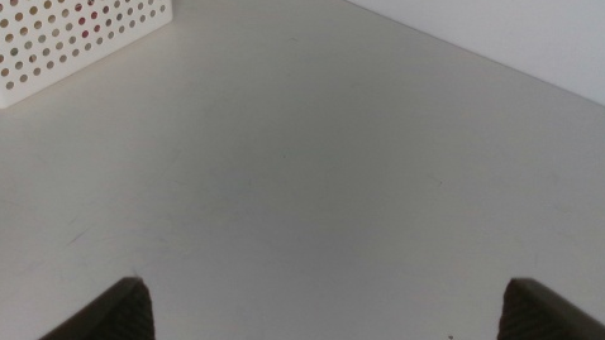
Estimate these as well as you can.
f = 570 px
(1) At what distance from the camera does the spot at <573, 143> appear? Tell me briefly.
Solution: The spot at <573, 143> sits about 57.4 centimeters away.
(2) Depth comparison between the spot at <295, 5> and the spot at <58, 153>: which is farther? Tell me briefly.
Solution: The spot at <295, 5>.
(3) What's the range from the camera to the spot at <595, 339>? Tell me briefly.
Solution: It's roughly 9.0 centimeters from the lens.
